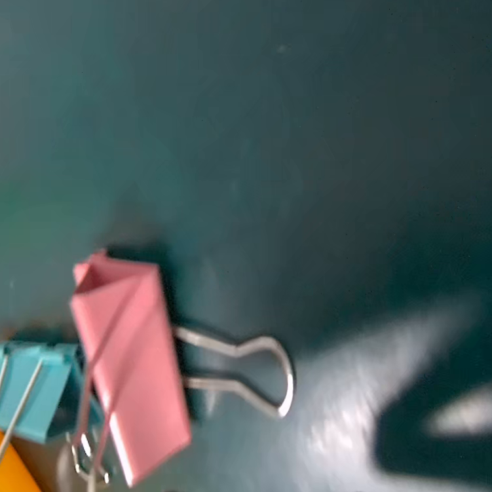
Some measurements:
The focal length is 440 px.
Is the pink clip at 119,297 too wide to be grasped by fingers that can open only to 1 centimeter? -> Yes.
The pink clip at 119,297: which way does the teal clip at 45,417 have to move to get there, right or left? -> Right.
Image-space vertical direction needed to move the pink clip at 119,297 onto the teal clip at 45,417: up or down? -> Down.
